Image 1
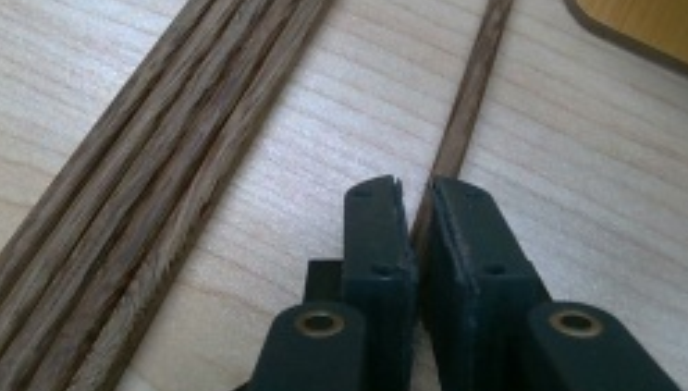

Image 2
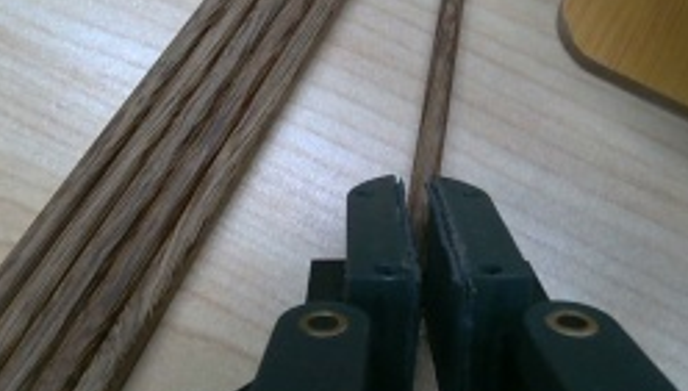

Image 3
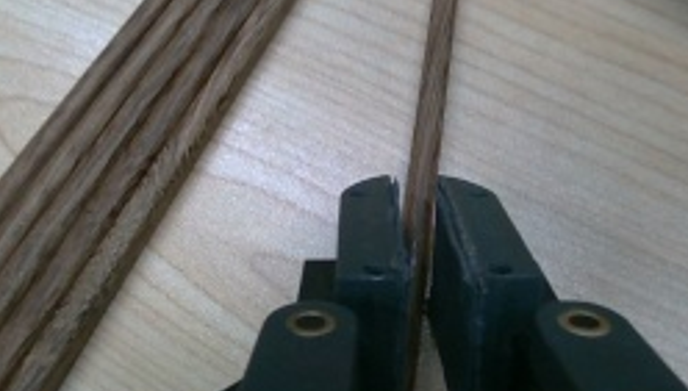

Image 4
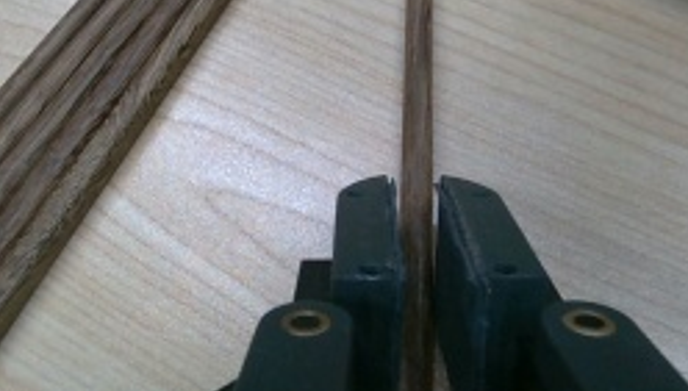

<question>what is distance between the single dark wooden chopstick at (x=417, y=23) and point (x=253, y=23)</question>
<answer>3.7 cm.</answer>
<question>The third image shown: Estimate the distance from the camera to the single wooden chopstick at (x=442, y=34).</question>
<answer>13.0 cm.</answer>
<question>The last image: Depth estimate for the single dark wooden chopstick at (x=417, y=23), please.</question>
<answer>13.3 cm.</answer>
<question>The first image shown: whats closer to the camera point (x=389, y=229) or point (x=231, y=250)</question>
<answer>Point (x=389, y=229).</answer>
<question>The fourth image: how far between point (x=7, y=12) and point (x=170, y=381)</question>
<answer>9.6 cm.</answer>
